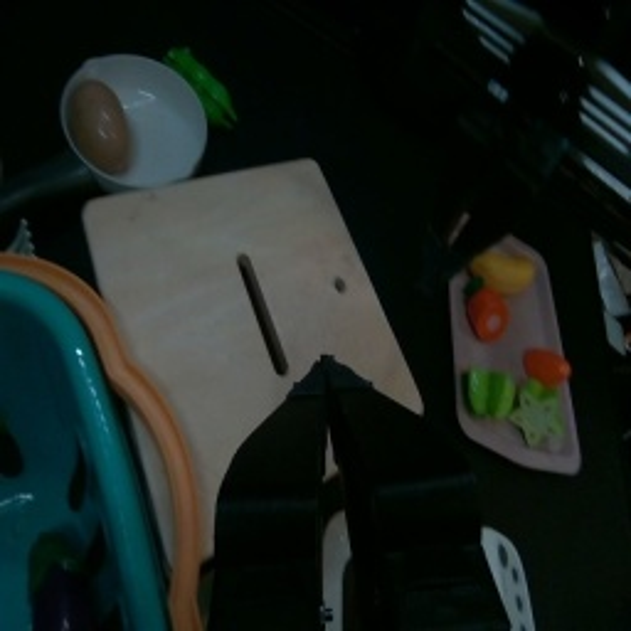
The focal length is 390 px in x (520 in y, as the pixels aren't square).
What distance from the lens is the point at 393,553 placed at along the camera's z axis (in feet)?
0.23

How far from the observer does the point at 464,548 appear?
72 mm
